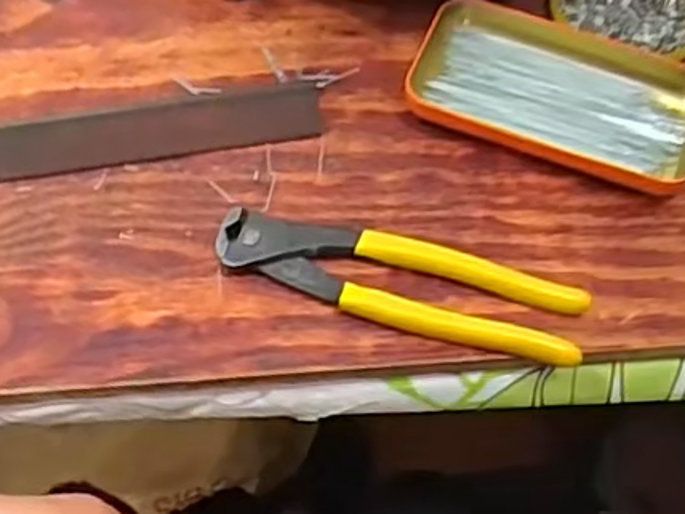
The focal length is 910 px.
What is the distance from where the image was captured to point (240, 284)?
1.363 feet

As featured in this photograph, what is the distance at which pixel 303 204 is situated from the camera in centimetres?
44.0

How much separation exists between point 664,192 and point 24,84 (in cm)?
32.5

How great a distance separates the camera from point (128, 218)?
1.423ft

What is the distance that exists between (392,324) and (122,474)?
76.3 cm

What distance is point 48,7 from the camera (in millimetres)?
502

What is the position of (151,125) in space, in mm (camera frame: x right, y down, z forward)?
(-94, -65, 458)

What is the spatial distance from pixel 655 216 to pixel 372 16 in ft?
0.60

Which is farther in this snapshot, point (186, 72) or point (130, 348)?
point (186, 72)

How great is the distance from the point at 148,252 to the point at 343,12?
6.80 inches

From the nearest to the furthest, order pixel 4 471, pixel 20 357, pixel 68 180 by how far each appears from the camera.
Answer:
pixel 20 357 < pixel 68 180 < pixel 4 471

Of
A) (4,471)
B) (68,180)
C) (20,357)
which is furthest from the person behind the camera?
(4,471)

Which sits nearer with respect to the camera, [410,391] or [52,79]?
[410,391]

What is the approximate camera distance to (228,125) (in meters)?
0.46

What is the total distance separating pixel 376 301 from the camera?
1.317 feet

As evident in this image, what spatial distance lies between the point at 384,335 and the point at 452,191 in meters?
0.09

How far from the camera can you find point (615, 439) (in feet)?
3.61

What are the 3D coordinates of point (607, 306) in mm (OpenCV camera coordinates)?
(121, 23, 414)

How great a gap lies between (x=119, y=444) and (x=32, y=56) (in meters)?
0.73

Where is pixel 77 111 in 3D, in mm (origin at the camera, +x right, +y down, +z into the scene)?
(-131, -72, 462)

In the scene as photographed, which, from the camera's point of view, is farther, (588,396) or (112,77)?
(112,77)

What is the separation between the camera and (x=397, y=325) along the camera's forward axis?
404 mm

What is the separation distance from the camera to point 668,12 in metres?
0.50
